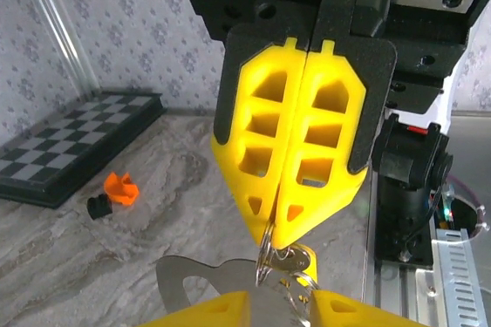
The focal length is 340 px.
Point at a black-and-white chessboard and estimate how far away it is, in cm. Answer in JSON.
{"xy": [51, 164], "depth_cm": 60.5}
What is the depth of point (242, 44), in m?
0.106
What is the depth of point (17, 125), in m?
0.733
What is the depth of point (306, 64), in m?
0.103
